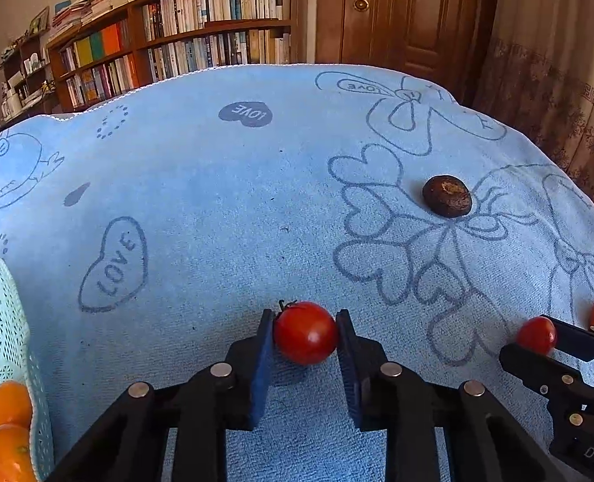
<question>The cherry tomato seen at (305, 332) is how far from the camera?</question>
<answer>roughly 105mm</answer>
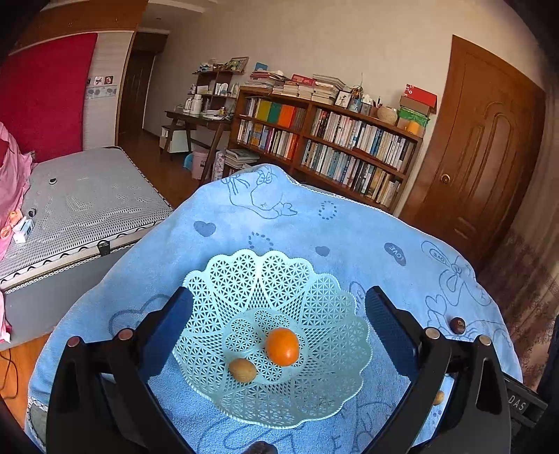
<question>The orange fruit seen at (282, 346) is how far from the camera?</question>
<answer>roughly 200mm</answer>
